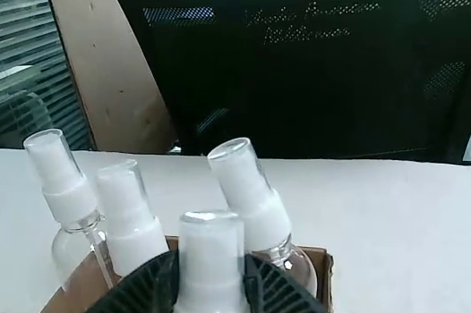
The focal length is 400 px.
Viewed upside down, would the white-topped bottle near (78, 248) look higher in the photo than the cap near (67, 191)? Yes
If the white-topped bottle near (78, 248) were dragged vertically to the bottom of the photo, would the bottom-left quarter contain it? Yes
Measured horizontally, which side edge of the photo is a shorter distance from the white-topped bottle near (78, 248): left or right? Left
